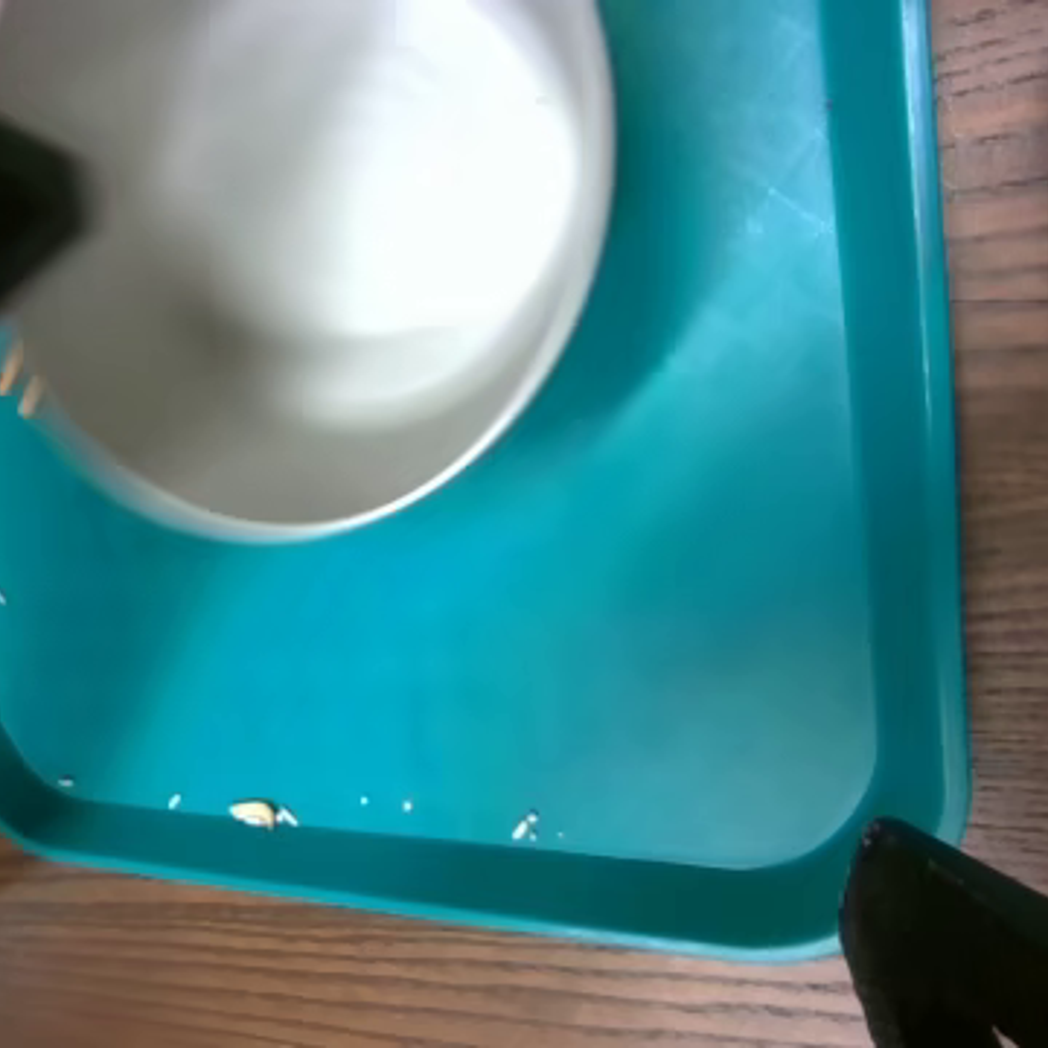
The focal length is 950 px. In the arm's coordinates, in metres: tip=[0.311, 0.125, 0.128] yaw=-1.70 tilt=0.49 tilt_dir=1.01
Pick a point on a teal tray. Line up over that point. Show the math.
Teal tray: at (624, 644)
Where the gripper would land: (648, 556)
Gap right in the image ≈ -0.004 m
Gap up in the image ≈ -0.022 m
Image right, in the arm's axes = (cos(yaw), sin(yaw)) = (cos(-1.70), sin(-1.70)) = (-0.129, -0.992)
Image up, in the arm's axes = (-sin(yaw), cos(yaw)) = (0.992, -0.129)
Move = gap right × image right + gap up × image up = -0.004 × (-0.129, -0.992) + (-0.022) × (0.992, -0.129) = (-0.021, 0.007) m
Target = tip + move = (0.311, 0.125) + (-0.021, 0.007) = (0.290, 0.132) m
Length of the move = √((-0.021)² + 0.007²) = 0.022 m
Lined up before moving (within 0.02 m)? 0.022 ≥ 0.02, so no
